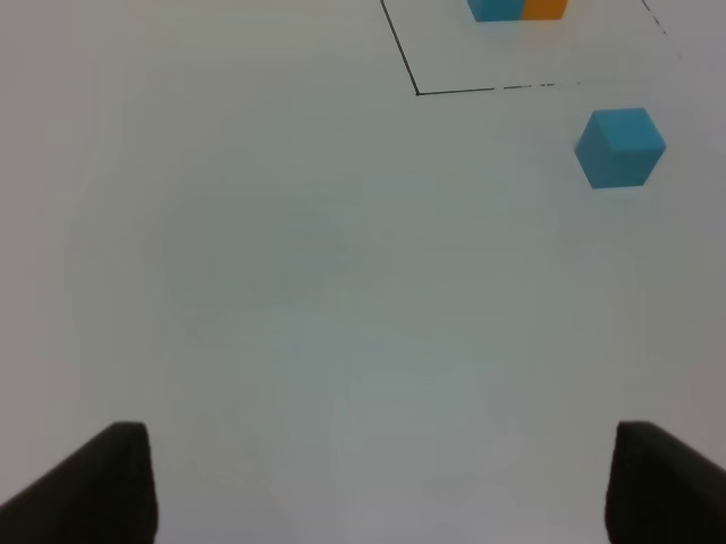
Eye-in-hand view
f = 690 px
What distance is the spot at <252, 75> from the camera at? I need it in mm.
The spot at <252, 75> sits about 513 mm away.
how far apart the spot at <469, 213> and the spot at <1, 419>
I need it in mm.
The distance is about 293 mm.
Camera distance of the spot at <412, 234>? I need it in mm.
The depth is 439 mm.
